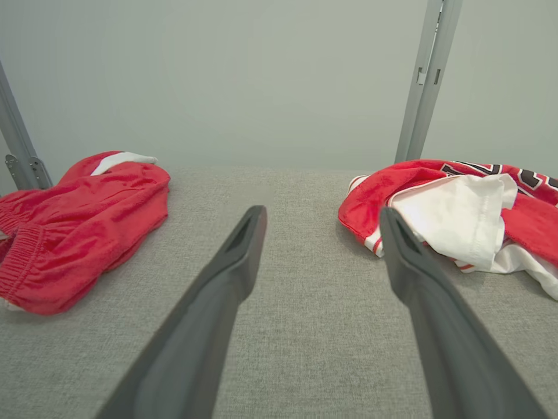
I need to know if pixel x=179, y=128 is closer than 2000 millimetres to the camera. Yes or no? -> yes
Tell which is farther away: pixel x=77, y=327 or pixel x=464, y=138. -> pixel x=464, y=138
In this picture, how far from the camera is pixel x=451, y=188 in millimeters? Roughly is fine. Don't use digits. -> two hundred fifty-nine millimetres
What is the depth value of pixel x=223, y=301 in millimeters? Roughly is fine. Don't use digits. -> seventy-three millimetres
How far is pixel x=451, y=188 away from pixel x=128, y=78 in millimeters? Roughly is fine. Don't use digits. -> seven hundred twenty-four millimetres
